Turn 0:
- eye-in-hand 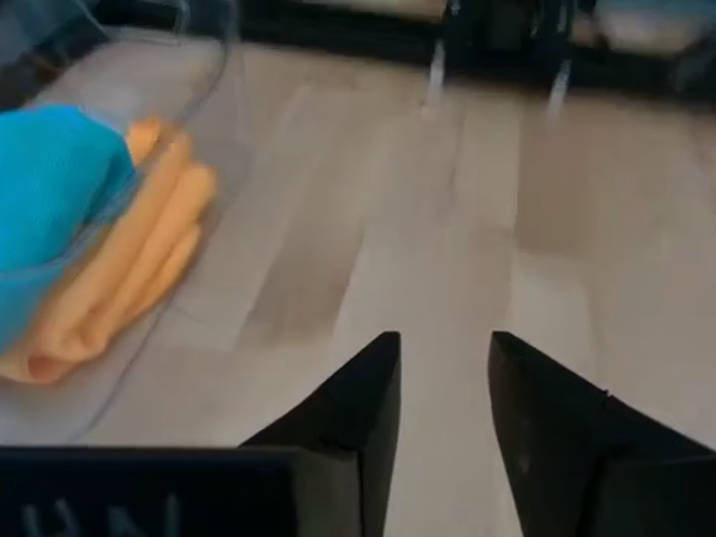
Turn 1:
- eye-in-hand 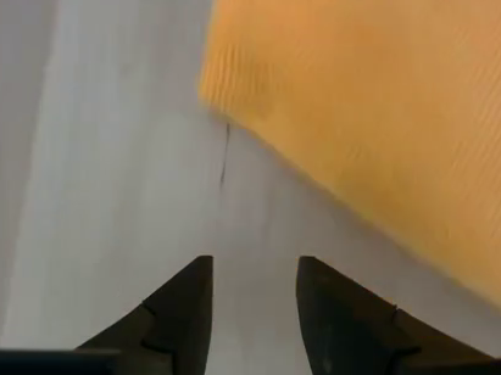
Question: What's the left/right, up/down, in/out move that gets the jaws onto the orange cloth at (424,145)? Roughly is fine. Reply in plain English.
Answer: To get to the orange cloth at (424,145): 53 mm to the right, 33 mm up and 24 mm forward.

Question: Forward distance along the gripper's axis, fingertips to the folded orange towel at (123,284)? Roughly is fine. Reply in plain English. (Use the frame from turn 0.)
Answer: 131 mm forward.

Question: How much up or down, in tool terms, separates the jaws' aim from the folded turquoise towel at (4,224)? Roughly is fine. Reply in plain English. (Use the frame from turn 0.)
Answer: Approximately 2 mm up.

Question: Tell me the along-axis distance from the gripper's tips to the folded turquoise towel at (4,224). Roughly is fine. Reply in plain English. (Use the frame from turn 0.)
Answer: 115 mm more.

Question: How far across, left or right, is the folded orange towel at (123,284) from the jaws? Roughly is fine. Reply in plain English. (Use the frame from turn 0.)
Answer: 153 mm to the left.

